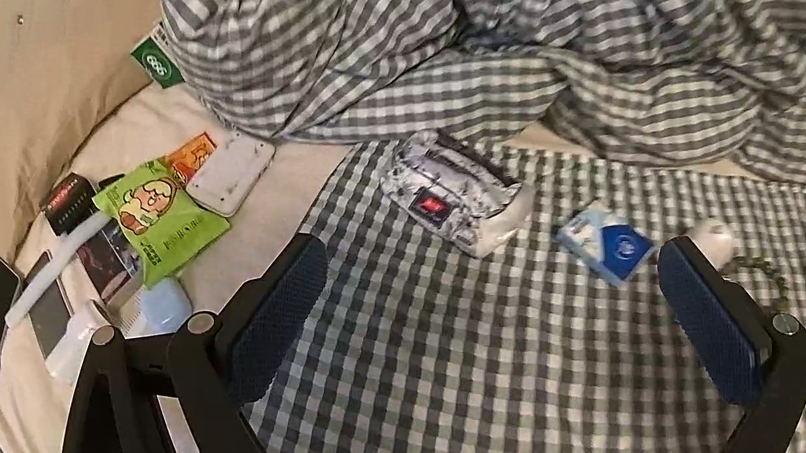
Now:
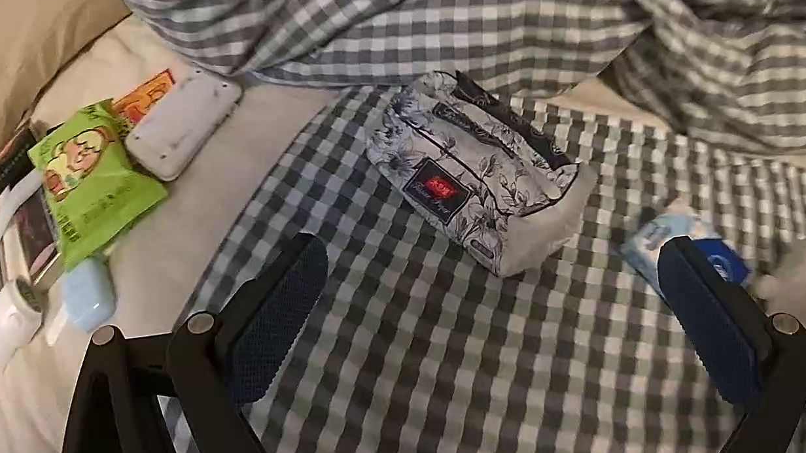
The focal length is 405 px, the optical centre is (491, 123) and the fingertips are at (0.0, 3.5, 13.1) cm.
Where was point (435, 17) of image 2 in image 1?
[419, 91]
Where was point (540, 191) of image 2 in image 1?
[497, 200]
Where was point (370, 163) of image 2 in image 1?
[384, 194]
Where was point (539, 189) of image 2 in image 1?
[496, 199]
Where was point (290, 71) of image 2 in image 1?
[315, 133]
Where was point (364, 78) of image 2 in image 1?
[371, 136]
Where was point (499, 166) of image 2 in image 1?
[470, 187]
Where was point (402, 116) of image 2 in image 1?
[404, 160]
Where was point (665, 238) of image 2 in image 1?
[586, 226]
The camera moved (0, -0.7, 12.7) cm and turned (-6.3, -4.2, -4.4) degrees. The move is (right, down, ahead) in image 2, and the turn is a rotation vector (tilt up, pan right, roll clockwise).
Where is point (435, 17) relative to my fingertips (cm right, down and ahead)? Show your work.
Match in image 1: (419, 91)
Lens distortion: too large to triangulate
Depth ≈ 27.3 cm
Right of the camera ≈ -3.9 cm
Down from the camera ≈ -7.3 cm
Offset = (right, down, depth) − fingertips = (-3.9, -7.3, 27.3) − (0.0, 3.5, 13.1) = (-3.9, -10.8, 14.2) cm
Between the fingers? no
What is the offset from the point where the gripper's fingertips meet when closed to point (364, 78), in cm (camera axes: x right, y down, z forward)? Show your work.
Match in image 1: (371, 136)
Lens distortion: small
With the camera's turn undone = (371, 136) rotated by (6.3, 4.2, 4.4) degrees = (403, 84)
Parallax in x = 403 − 364 = 39 px
Pixels from centre = 403 − 491 = -88 px
Depth = (focal length × move right − pixels from centre × move ahead) ÷ parallax = (405 × 0 − (-88) × 12.7) ÷ 39 = (0 − (-1117.6)) ÷ 39 = 1117.6 ÷ 39 = 28.7 cm
Right of the camera ≈ -9.4 cm
Down from the camera ≈ -3.3 cm
Offset = (right, down, depth) − fingertips = (-9.4, -3.3, 28.7) − (0.0, 3.5, 13.1) = (-9.4, -6.8, 15.6) cm
Between the fingers? no
